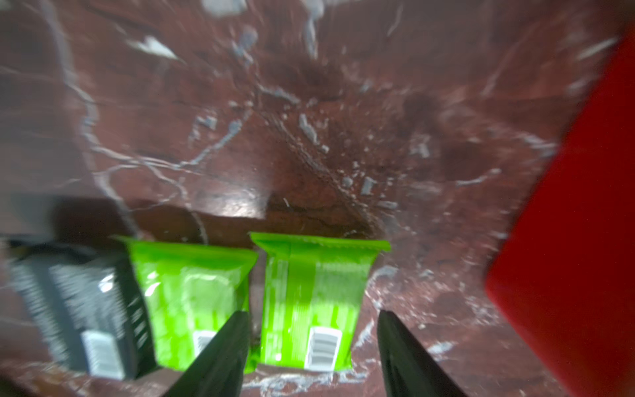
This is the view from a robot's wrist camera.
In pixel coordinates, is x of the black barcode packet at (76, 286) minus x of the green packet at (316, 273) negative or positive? Negative
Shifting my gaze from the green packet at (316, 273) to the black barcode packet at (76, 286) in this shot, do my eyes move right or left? Left
